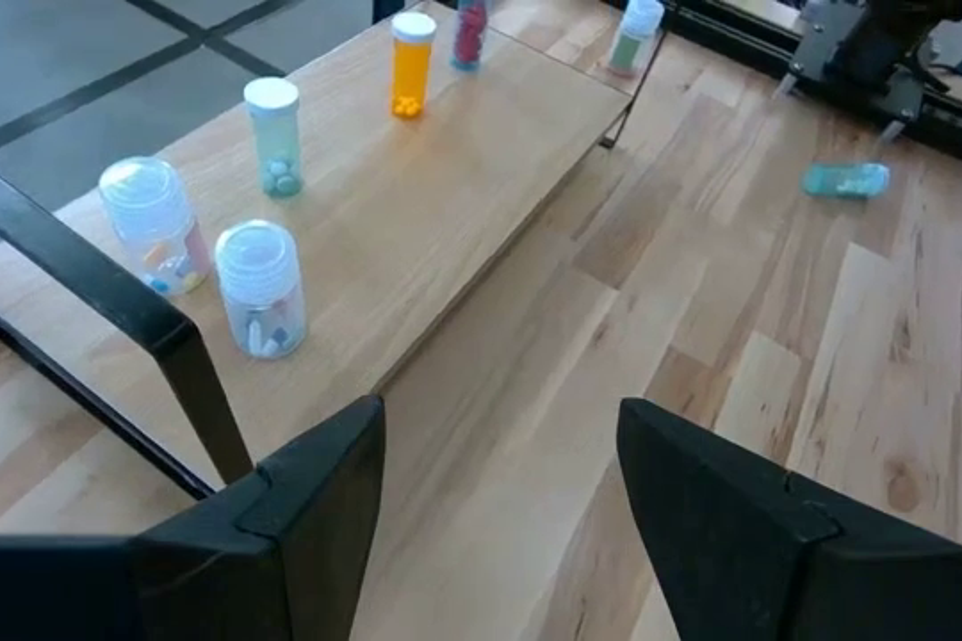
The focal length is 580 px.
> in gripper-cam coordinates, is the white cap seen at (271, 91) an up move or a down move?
Up
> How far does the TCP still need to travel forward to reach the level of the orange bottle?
About 11.3 inches
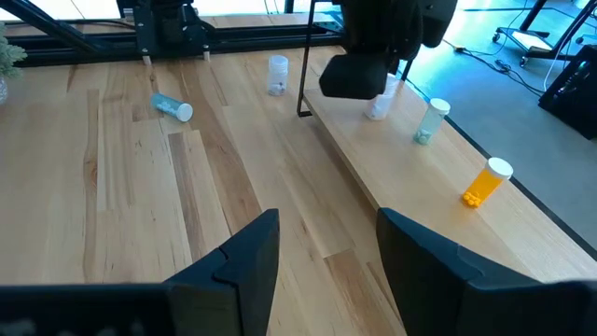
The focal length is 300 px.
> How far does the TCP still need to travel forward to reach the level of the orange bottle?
About 7.7 inches
